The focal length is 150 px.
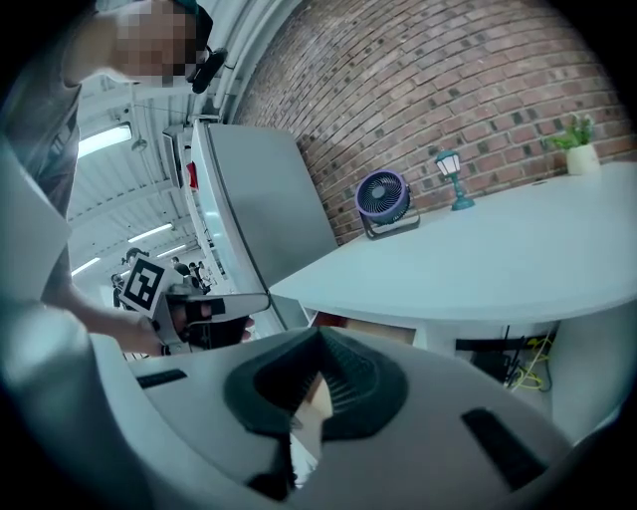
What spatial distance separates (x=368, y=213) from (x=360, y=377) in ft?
1.284

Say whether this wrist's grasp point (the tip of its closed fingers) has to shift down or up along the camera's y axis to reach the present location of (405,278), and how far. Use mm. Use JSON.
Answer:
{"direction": "up", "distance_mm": 22}

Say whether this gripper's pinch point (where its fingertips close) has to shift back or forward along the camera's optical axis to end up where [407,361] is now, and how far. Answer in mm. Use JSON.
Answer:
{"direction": "back", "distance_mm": 54}

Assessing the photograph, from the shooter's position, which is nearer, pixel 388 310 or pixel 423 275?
pixel 388 310

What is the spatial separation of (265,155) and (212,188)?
0.323 m

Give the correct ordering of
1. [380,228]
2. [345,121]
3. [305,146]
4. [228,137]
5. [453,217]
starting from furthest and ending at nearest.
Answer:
[305,146], [345,121], [228,137], [380,228], [453,217]

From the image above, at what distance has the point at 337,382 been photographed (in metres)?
0.076

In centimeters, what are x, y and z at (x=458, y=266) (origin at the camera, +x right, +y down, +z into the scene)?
(15.3, 1.5, 13.0)

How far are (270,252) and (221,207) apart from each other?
0.830 ft

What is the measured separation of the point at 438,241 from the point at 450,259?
87 millimetres

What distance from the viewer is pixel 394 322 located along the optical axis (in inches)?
8.06

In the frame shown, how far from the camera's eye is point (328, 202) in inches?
34.61

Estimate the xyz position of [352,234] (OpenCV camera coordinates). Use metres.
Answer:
(0.199, -0.104, 0.851)

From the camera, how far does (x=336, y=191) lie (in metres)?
0.812

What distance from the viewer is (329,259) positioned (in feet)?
1.503

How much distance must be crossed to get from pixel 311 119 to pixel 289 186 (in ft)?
1.554

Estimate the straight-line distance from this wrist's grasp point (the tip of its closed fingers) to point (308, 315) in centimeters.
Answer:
33.7

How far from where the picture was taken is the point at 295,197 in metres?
0.722

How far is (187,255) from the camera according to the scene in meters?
4.758

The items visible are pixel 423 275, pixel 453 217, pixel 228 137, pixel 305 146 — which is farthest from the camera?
pixel 305 146

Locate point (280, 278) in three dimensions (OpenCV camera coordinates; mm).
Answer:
(-156, 106, 600)

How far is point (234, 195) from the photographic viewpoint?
0.526m

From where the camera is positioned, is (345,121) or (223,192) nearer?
(223,192)

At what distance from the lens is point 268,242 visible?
23.37 inches

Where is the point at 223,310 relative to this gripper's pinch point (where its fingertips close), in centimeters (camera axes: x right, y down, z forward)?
(-10.4, 1.4, 4.6)

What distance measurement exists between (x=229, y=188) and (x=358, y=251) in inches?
21.04

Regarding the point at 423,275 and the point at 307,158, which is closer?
the point at 423,275
